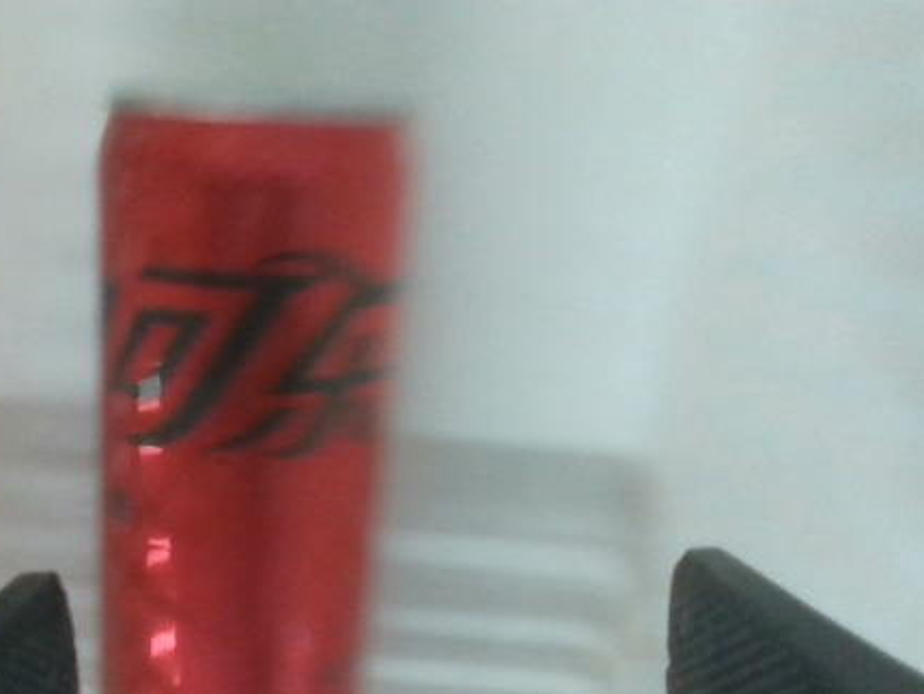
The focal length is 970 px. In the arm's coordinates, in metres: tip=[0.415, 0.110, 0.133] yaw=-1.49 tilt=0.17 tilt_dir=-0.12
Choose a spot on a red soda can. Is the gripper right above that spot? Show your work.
Red soda can: at (253, 432)
Where the gripper would land: (350, 428)
Offset right in the image ≈ -0.019 m
Offset up in the image ≈ 0.011 m
Image right, in the arm's axes = (cos(yaw), sin(yaw)) = (cos(-1.49), sin(-1.49)) = (0.081, -0.997)
Image up, in the arm's axes = (-sin(yaw), cos(yaw)) = (0.997, 0.081)
Move = offset right * image right + offset up * image up = -0.019 * (0.081, -0.997) + 0.011 * (0.997, 0.081) = (0.009, 0.020) m
New position = tip + move = (0.415, 0.110) + (0.009, 0.020) = (0.424, 0.130) m
Length of the move = sqrt(0.009^2 + 0.020^2) = 0.022 m
Lined up (within 0.02 m)? 0.022 >= 0.02, so no
